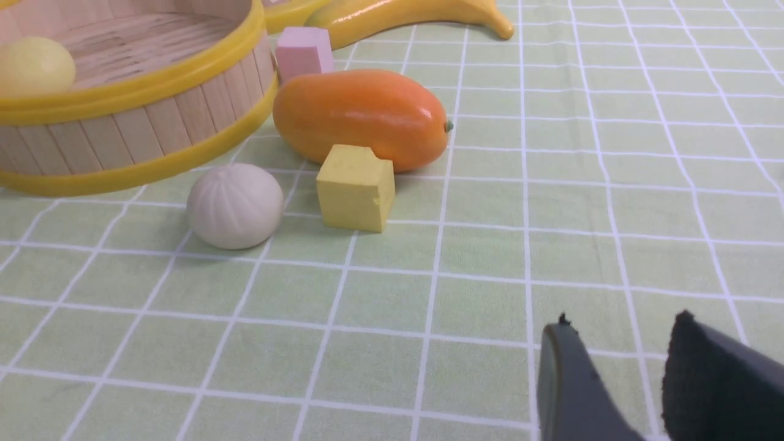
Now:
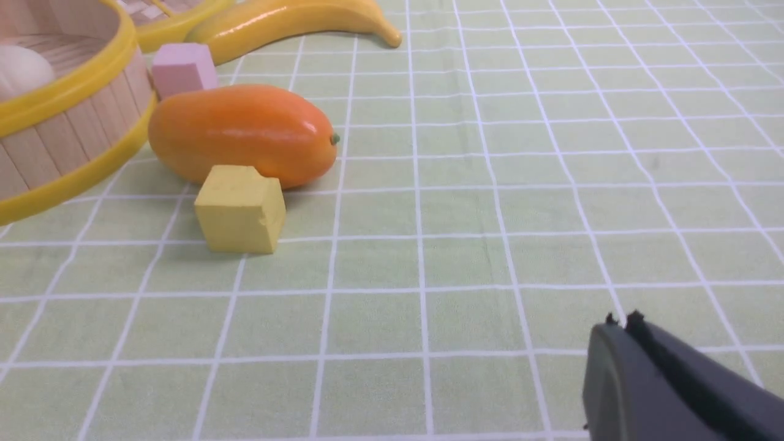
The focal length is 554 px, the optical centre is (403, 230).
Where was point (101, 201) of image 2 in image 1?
[225, 171]
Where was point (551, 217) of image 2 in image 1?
[666, 221]
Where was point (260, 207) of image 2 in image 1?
[375, 187]
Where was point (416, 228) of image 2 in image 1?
[523, 220]
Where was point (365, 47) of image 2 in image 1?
[475, 38]
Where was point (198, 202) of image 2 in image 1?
[320, 177]
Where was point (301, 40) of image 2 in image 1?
[413, 29]
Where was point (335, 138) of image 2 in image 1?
[449, 126]
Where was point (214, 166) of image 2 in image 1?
[335, 145]
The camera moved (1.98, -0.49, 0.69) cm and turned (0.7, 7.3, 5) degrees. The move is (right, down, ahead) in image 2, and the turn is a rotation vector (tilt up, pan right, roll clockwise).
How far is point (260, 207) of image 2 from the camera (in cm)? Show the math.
Match in image 1: (375, 187)
Lens distortion: small
Corrected for the turn = (375, 187) rotated by (-0.7, -7.3, -5) degrees = (300, 199)
Shift in x = 300 − 260 = 40 px
Pixels from centre = 300 − 403 = -103 px
Depth = (focal length × move right − pixels from centre × move ahead) / shift = (554 × 1.98 − (-103) × 0.69) / 40 = (1096.92 − (-71.07)) / 40 = 1167.99 / 40 = 29.2 cm
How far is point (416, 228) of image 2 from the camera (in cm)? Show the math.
Match in image 1: (523, 220)
Lens distortion: small
Corrected for the turn = (523, 220) rotated by (-0.7, -7.3, -5) degrees = (450, 220)
Shift in x = 450 − 416 = 34 px
Pixels from centre = 450 − 403 = 47 px
Depth = (focal length × move right − pixels from centre × move ahead) / shift = (554 × 1.98 − 47 × 0.69) / 34 = (1096.92 − 32.43) / 34 = 1064.49 / 34 = 31.3 cm
